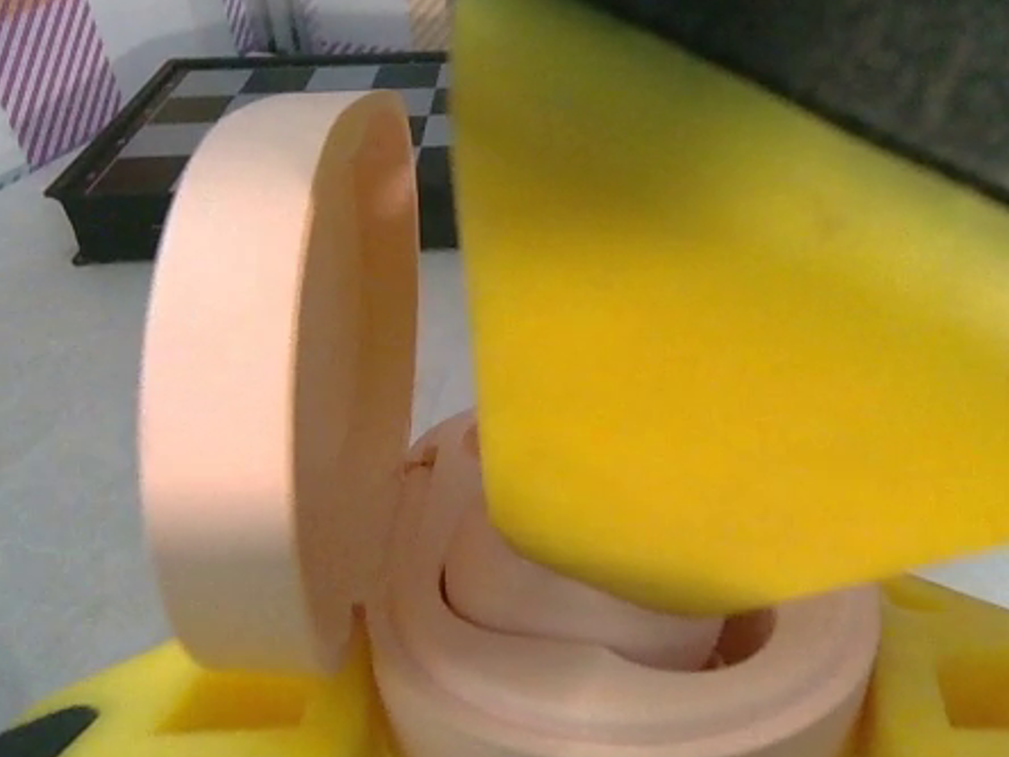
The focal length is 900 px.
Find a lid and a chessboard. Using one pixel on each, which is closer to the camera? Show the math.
Lid: at (280, 312), depth ~ 4.5 cm
Chessboard: at (114, 192), depth ~ 43.6 cm
Compare the depths: 4.5 < 43.6
Closer: lid
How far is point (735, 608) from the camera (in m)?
0.048
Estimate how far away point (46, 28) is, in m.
0.569
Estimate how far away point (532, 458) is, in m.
0.043
